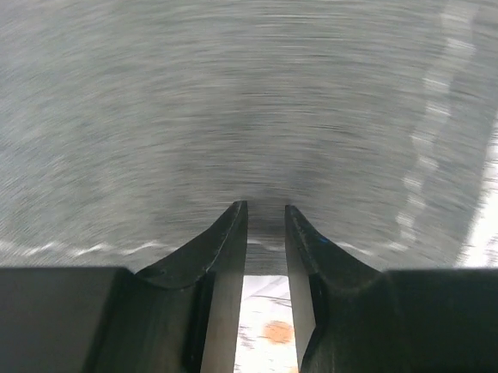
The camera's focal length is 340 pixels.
**Sideways distance, fingertips to the grey cloth at 174,90, in millimetres?**
left by 34

**What's the along-axis gap between the gripper tips and the grey cloth at 174,90, in millimetres?**
22

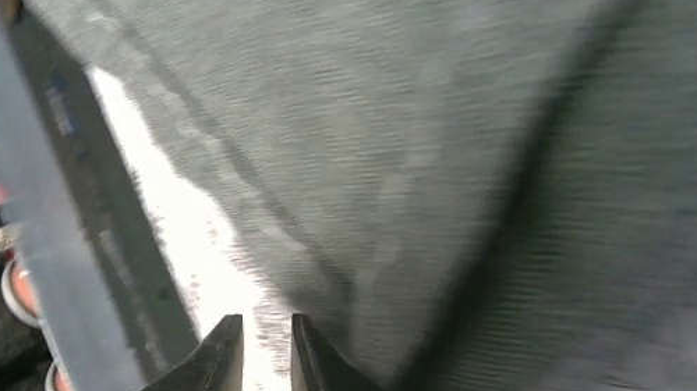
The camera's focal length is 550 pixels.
**Sideways distance, fingertips to the grey cloth at 411,100, in millimetres?**
right by 28

**What's the along-axis gap between the gripper tips and the grey cloth at 411,100, in millimetres?**
8

